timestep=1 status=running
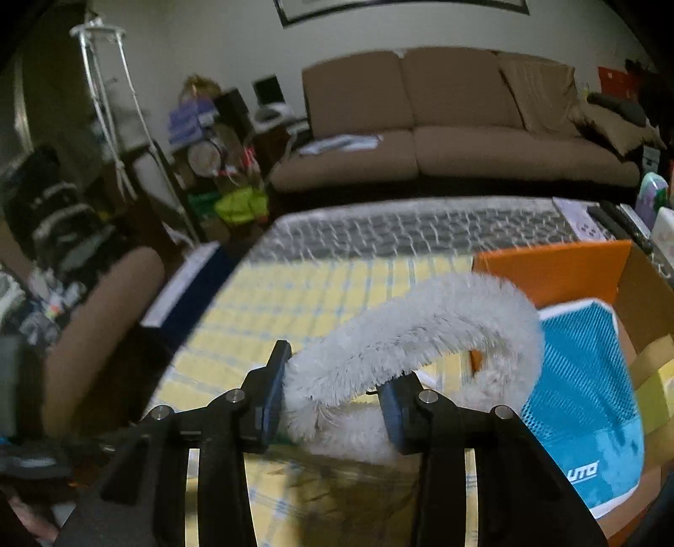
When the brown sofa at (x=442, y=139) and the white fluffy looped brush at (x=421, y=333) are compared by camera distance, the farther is the brown sofa.
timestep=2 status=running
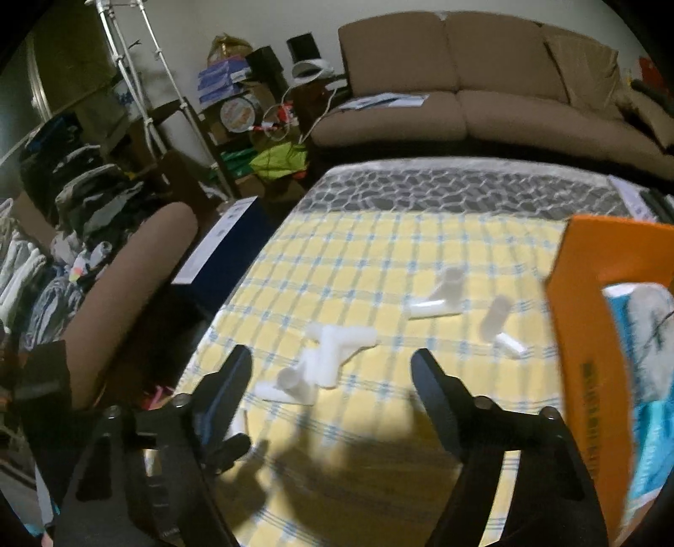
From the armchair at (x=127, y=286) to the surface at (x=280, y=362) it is 56.8 cm.
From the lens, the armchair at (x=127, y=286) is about 52.7 cm away.
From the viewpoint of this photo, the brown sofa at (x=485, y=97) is 75.5 cm away.
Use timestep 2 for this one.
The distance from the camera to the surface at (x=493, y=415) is 6.6 cm.
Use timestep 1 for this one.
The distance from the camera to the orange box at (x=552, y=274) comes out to 18.9 cm.
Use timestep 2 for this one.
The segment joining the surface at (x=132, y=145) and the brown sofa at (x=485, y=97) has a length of 146.4 cm.
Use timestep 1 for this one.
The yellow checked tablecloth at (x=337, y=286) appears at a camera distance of 35.0 cm.
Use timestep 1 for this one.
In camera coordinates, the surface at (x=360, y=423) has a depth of 9.4 cm.
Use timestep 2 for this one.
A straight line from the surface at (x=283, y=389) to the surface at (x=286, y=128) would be 116.1 cm long.
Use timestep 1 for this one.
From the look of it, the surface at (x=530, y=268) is 19.2 cm from the camera.
